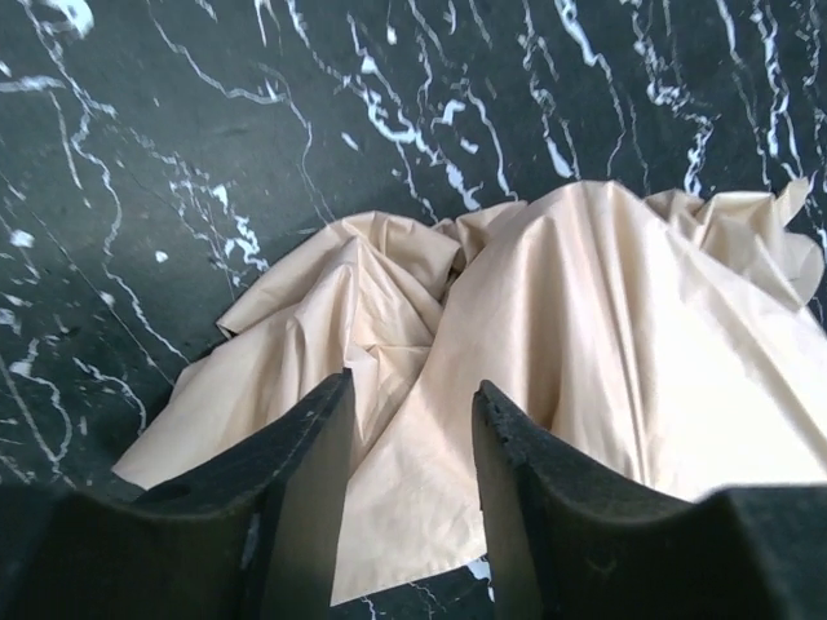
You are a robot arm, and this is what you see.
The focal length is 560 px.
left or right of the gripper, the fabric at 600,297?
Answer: Right.
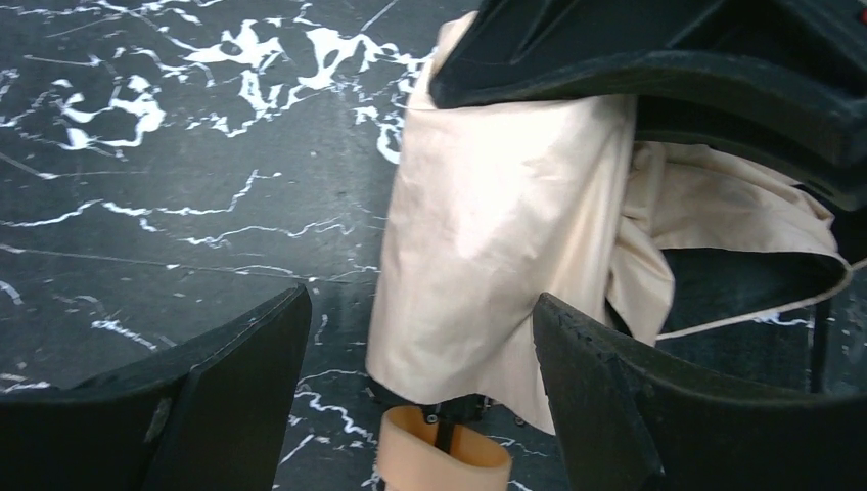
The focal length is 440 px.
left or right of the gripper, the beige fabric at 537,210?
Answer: Right.
